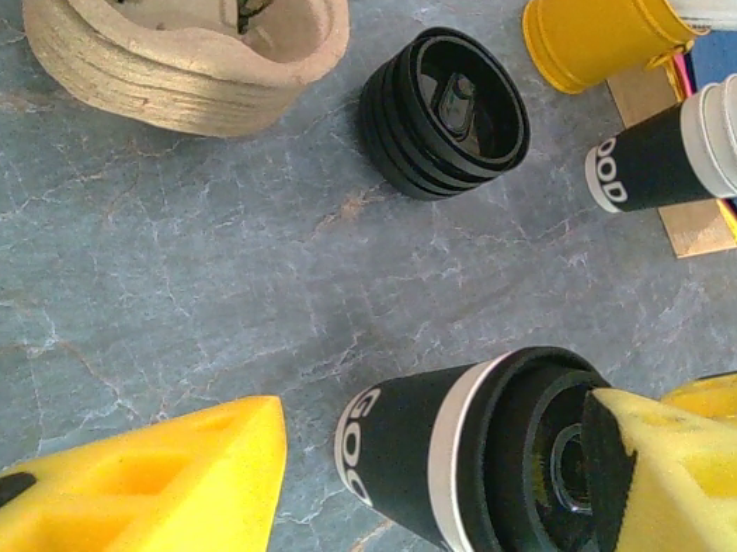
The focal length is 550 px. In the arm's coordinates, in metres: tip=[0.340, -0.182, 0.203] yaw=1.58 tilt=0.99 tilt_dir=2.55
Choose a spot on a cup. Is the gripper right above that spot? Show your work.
Cup: pixel (456, 452)
Where the gripper would land: (148, 404)
Error right in the picture: about 0.076 m
Error up in the picture: about -0.017 m
Picture right, in the arm's axes = (cos(yaw), sin(yaw)) = (cos(1.58), sin(1.58)) = (-0.009, 1.000)
Picture up, in the arm's axes = (-sin(yaw), cos(yaw)) = (-1.000, -0.009)
Move = error right * picture right + error up * picture up = 0.076 * (-0.009, 1.000) + (-0.017) * (-1.000, -0.009) = (0.016, 0.076) m
Target = tip + move = (0.340, -0.182) + (0.016, 0.076) = (0.356, -0.106) m
Distance to move = sqrt(0.016^2 + 0.076^2) = 0.078 m
Lined up (within 0.02 m)? 0.078 >= 0.02, so no
